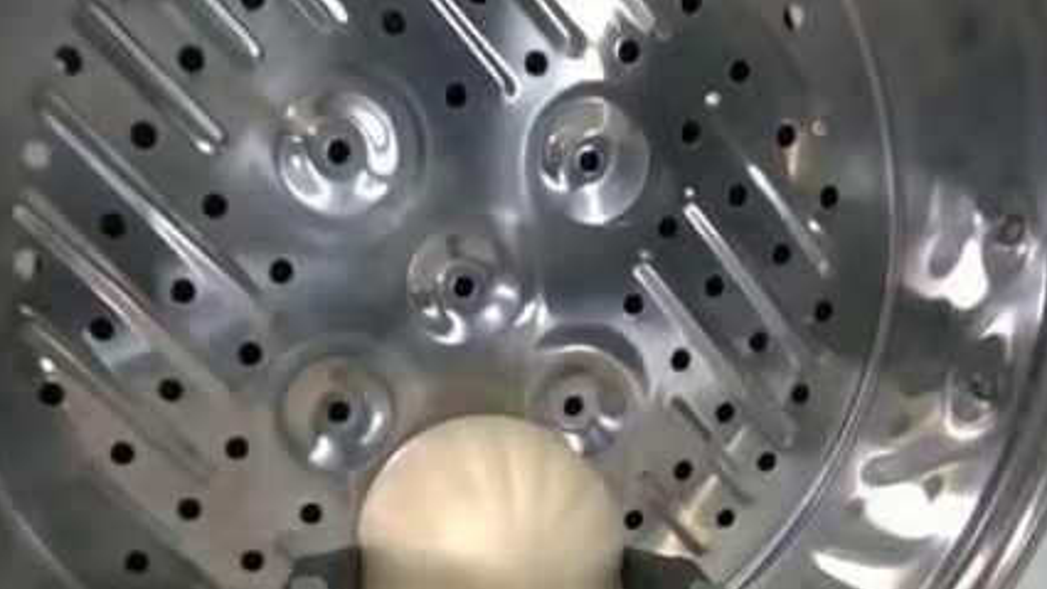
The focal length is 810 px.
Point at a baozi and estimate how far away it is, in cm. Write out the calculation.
Location: (479, 531)
Endpoints: (358, 528), (624, 528)
Size in the image = 624 - 358 = 266 px
Real size: about 7.6 cm
Distance = focal length * real size / size in the image = 810 * 7.6 / 266 = 23.1 cm
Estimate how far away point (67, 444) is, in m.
0.23
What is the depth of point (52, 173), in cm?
22.7
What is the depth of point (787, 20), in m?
0.25
